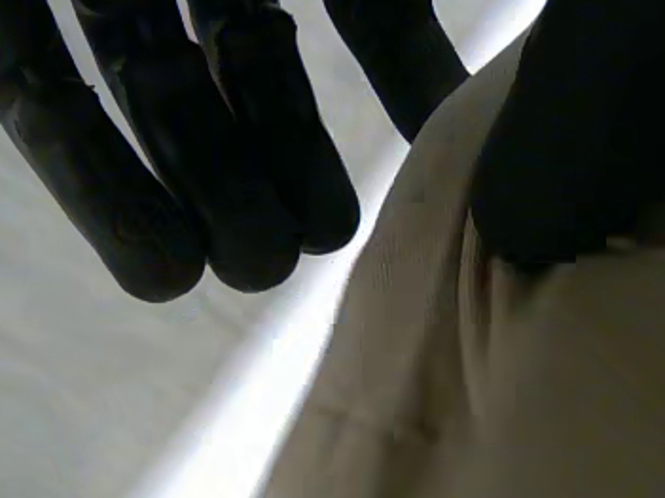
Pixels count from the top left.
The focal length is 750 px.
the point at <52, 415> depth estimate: 45.5 cm
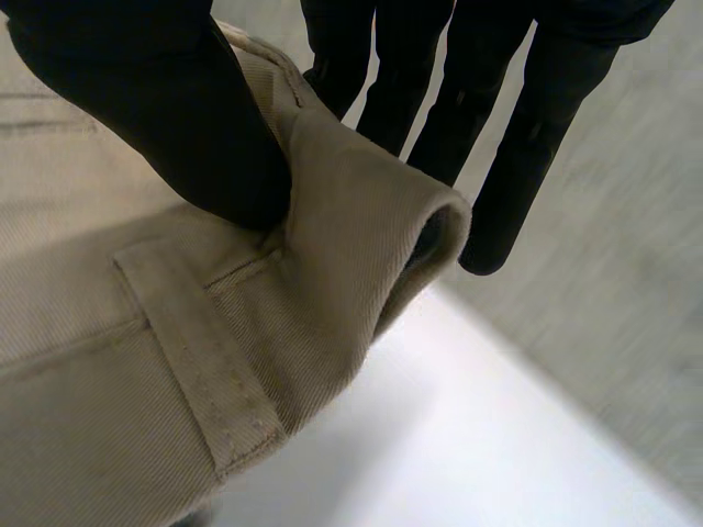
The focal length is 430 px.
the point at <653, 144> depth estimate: 40.1 cm
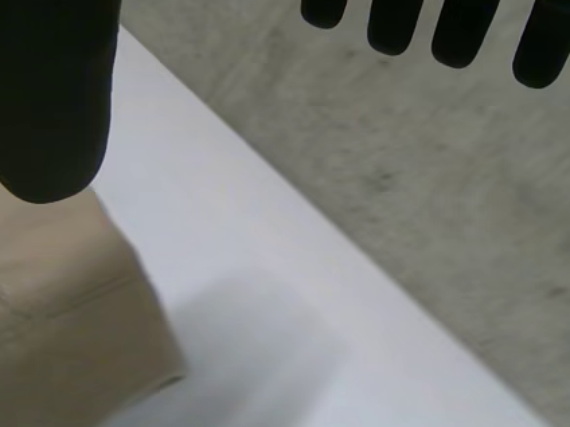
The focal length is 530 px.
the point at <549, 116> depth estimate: 46.8 cm
